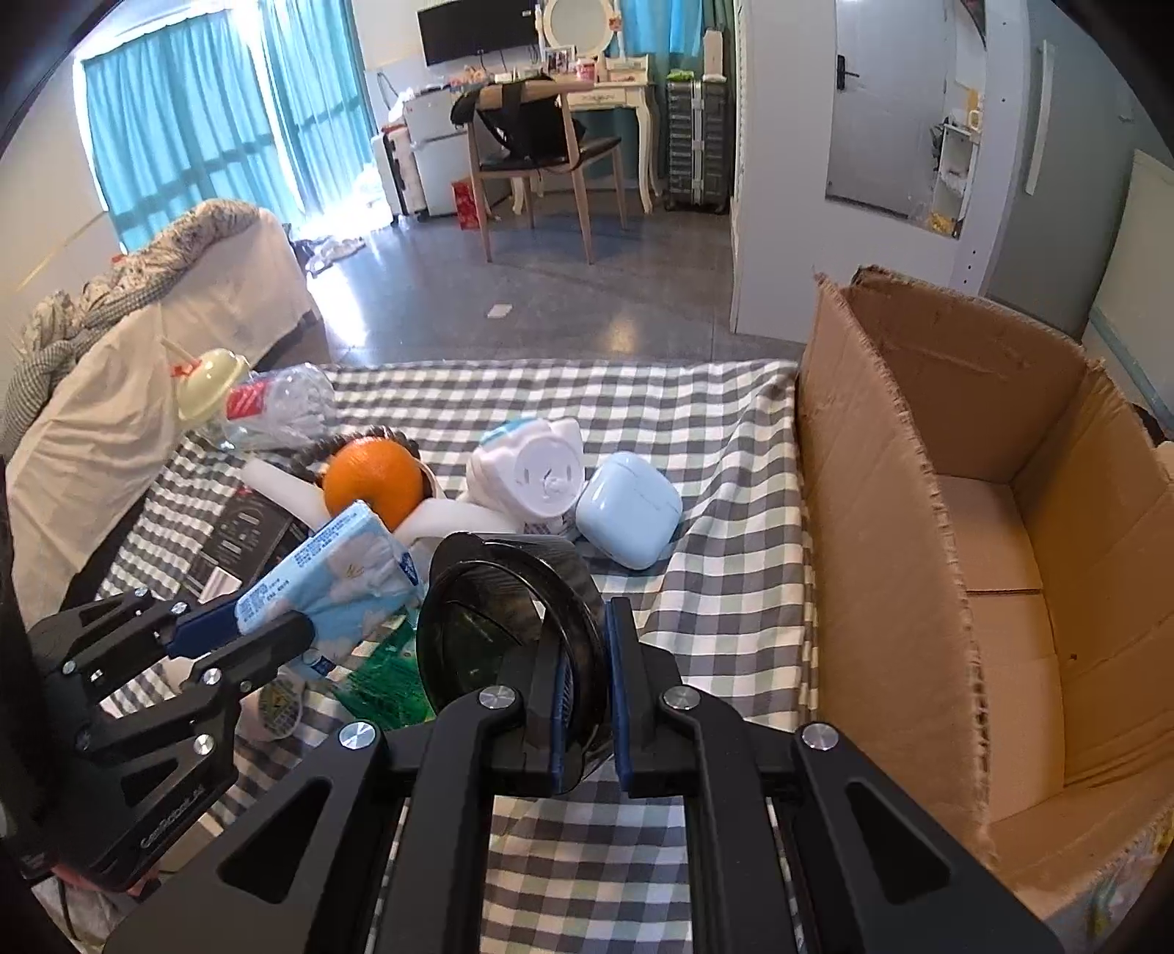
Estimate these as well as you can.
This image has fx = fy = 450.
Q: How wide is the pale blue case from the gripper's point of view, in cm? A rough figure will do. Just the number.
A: 5
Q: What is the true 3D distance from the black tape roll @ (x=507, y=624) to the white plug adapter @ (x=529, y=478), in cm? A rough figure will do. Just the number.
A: 9
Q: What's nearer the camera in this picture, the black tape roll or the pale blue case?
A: black tape roll
